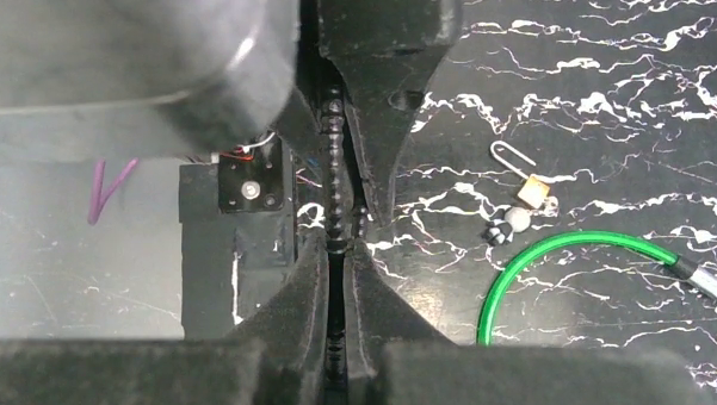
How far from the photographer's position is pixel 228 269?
21.28 inches

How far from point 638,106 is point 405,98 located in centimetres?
59.4

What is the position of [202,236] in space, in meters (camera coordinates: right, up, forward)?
(-0.166, -0.036, 0.546)

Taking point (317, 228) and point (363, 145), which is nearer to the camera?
point (363, 145)

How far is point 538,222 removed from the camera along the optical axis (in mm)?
574

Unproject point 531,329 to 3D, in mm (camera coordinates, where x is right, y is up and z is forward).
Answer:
(180, -132, 547)

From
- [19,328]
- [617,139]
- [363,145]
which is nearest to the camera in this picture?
[363,145]

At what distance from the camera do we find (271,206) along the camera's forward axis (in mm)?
557

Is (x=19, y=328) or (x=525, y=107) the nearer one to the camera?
(x=19, y=328)

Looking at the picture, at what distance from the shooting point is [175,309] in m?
0.528

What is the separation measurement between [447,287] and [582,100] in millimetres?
277

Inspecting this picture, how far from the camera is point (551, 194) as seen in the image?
58.2 centimetres

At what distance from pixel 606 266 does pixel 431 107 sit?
25.8cm

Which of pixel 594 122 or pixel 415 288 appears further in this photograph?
pixel 594 122

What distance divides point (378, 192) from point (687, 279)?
530 mm

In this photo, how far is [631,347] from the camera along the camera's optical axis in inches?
21.64

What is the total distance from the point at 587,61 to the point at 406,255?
1.076 ft

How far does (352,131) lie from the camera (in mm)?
141

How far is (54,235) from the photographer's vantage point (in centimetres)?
53.7

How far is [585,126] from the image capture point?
0.604m

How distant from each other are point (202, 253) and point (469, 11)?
426 mm

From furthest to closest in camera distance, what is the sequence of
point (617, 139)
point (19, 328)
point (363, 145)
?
point (617, 139)
point (19, 328)
point (363, 145)

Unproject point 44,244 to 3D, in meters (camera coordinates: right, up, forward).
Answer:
(-0.330, -0.045, 0.534)
